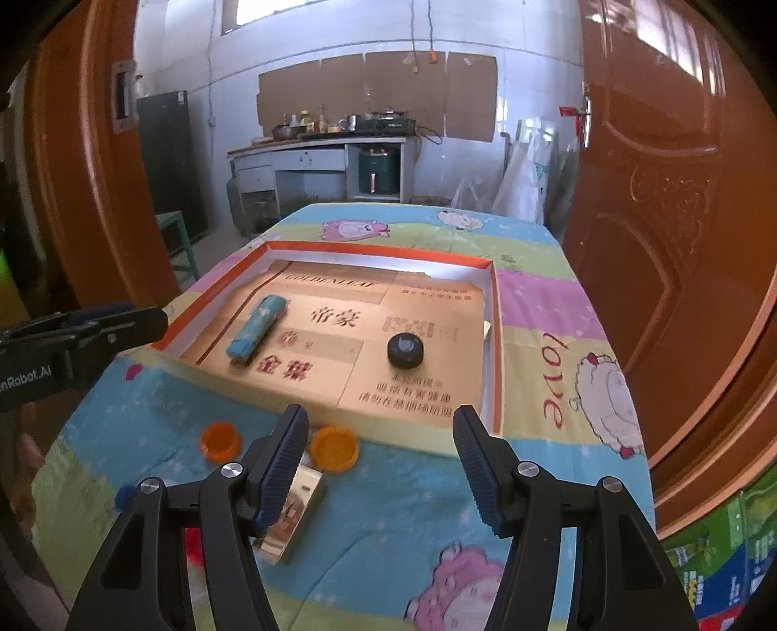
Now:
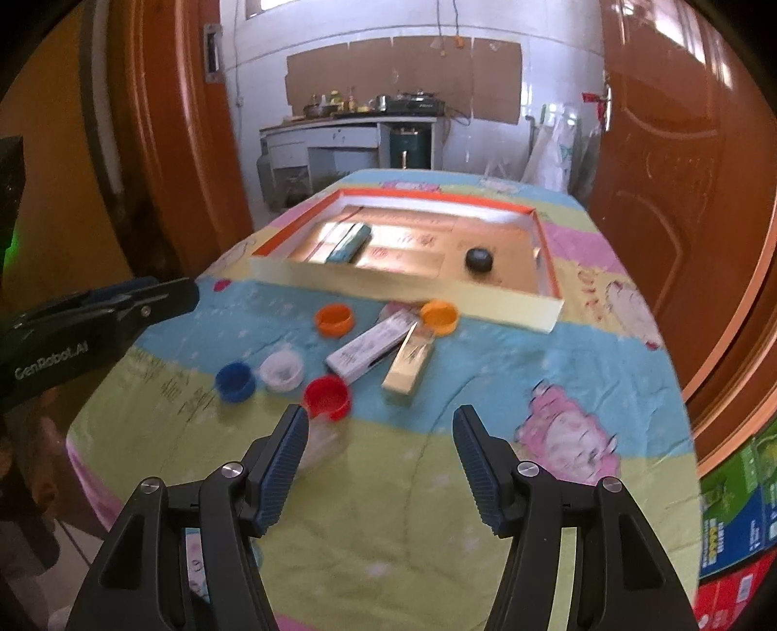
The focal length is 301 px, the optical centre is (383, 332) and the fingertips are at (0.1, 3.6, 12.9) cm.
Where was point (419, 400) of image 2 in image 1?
[296, 561]
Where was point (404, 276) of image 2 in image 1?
[303, 390]
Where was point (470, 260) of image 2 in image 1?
[393, 353]
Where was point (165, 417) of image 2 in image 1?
[84, 524]
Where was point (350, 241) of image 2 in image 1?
[257, 324]
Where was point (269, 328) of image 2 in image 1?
[164, 441]
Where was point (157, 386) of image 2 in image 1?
[77, 487]
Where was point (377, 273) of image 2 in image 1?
[272, 385]
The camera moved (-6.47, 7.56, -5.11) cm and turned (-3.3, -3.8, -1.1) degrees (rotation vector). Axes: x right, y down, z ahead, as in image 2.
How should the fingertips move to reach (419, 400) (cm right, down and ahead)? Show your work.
Same point in image 1: (296, 561)
Lens distortion: too large to triangulate
Depth ≈ 18.9 cm
Right of the camera = (x - centre x) × depth / focal length = (419 - 383) × 18.9 / 301 = 2.3 cm
Down from the camera = (y - centre y) × depth / focal length = (400 - 332) × 18.9 / 301 = 4.3 cm
Offset = (right, down, depth) - fingertips = (2.3, 4.3, 18.9) - (0.1, 3.6, 12.9) = (2.2, 0.7, 6.0) cm
Would the fingertips close on that exact spot? no
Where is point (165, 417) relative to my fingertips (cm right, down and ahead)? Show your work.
Same point in image 1: (84, 524)
Lens distortion: too large to triangulate
Depth ≈ 17.8 cm
Right of the camera ≈ -16.6 cm
Down from the camera ≈ 6.5 cm
Offset = (right, down, depth) - fingertips = (-16.6, 6.5, 17.8) - (0.1, 3.6, 12.9) = (-16.7, 2.9, 4.9) cm
Would the fingertips close on that exact spot? no
